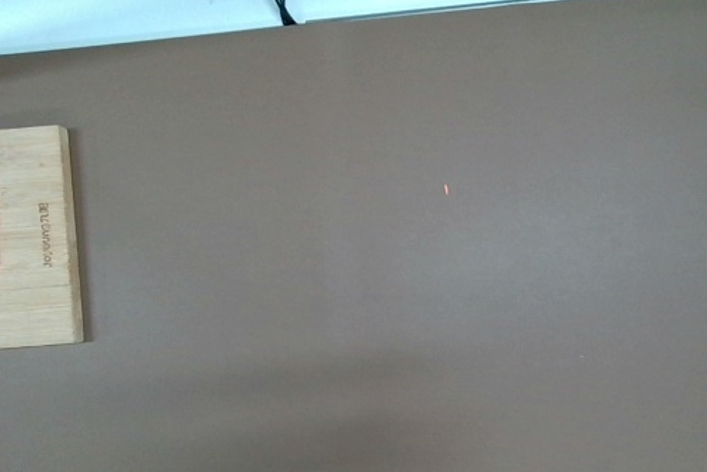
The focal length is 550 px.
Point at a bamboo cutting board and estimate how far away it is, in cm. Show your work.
Pixel: (24, 299)
Edges: (7, 130), (23, 345)
Size in the image = sqrt((23 - 7)**2 + (345 - 130)**2) = 216 px
Actual size ~ 23.5 cm
Distance = focal length * actual size / size in the image = 550 * 23.5 / 216 = 59.8 cm
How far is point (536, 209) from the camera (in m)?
0.590
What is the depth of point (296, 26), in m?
0.596
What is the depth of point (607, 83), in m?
0.583
